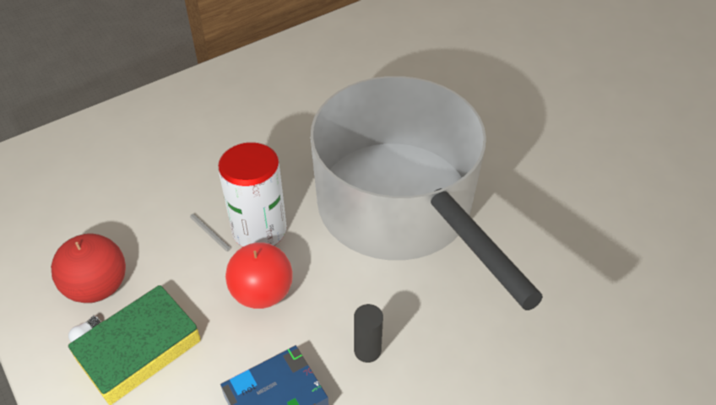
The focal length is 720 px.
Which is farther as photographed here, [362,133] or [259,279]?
[362,133]

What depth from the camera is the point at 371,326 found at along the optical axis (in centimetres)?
70.6

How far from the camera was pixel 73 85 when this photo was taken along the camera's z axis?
7.259 feet

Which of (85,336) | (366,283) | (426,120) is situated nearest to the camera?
(85,336)

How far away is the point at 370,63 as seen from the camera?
1080mm

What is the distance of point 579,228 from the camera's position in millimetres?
874

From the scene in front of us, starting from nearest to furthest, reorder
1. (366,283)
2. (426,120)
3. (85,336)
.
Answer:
(85,336)
(366,283)
(426,120)

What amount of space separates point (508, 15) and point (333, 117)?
1.447 feet

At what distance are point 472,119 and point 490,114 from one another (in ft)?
0.55

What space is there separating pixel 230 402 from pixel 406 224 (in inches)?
10.34

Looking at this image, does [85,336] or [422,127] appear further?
[422,127]

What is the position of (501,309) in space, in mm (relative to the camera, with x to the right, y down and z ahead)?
(161, 119, 799)

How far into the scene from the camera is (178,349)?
749 mm

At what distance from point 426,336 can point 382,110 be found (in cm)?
30.2

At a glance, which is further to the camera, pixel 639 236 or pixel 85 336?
pixel 639 236

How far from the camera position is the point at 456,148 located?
2.984ft

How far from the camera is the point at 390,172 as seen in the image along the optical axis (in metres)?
0.93

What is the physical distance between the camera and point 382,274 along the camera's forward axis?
829 millimetres

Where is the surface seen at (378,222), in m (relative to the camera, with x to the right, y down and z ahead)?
(0.023, 0.022, 0.789)

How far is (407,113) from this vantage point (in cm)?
92.1

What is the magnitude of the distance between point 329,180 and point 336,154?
0.15 metres

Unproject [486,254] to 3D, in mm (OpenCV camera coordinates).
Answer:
(123, 50, 686)

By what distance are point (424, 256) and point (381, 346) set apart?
0.14 meters
